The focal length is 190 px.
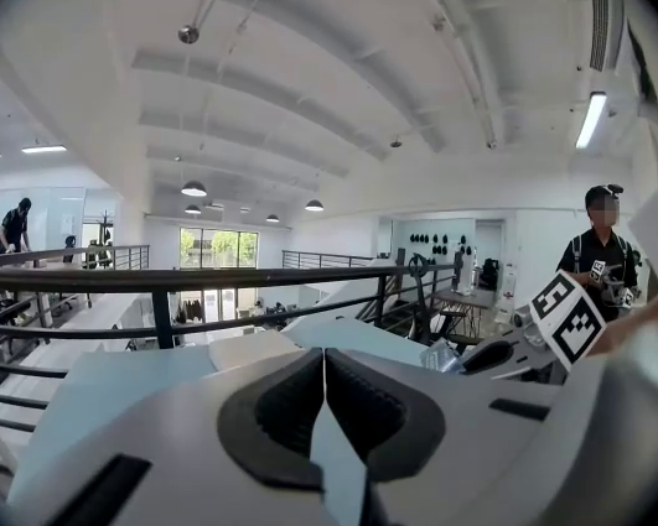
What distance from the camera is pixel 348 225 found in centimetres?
562.2

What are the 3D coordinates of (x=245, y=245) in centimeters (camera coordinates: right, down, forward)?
(-286.2, -59.8, 607.9)

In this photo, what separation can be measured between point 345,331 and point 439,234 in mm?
5552

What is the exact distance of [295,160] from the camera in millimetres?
4308

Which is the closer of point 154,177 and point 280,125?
point 280,125

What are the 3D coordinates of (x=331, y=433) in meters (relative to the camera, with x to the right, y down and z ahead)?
(0.009, 0.358, 0.312)

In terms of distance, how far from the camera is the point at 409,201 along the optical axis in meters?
4.231

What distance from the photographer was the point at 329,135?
358.7cm

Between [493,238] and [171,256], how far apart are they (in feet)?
33.392

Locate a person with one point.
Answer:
(599, 256)

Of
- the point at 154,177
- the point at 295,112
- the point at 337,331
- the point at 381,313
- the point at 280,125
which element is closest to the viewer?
the point at 337,331

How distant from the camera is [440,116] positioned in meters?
2.500

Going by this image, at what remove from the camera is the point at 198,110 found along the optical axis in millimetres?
2446

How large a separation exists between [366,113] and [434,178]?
209.9 cm

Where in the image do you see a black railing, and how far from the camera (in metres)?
[159,279], 0.521 metres

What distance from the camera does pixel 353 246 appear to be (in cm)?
554.3

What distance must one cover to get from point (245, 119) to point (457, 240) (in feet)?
20.024

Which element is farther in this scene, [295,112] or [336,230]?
[336,230]

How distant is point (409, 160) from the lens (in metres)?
4.070
